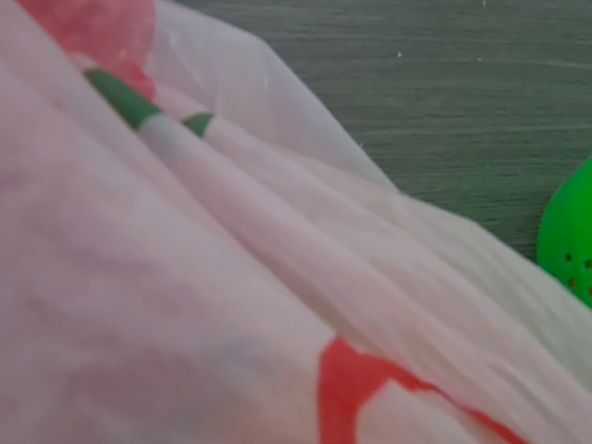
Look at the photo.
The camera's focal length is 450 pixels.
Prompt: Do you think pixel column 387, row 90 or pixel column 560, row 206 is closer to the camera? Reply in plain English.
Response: pixel column 560, row 206

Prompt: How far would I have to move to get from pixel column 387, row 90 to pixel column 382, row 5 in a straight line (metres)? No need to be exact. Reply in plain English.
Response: Around 0.03 m, point to point.

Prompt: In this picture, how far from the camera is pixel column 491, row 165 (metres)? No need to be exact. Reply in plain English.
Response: Roughly 0.17 m from the viewpoint.

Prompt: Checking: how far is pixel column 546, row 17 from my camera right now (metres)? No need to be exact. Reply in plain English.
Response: It's 0.18 m away.

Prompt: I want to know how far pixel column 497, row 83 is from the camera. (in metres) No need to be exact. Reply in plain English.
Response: Looks like 0.18 m.

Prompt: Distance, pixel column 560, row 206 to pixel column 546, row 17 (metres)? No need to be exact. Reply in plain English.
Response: About 0.09 m apart.

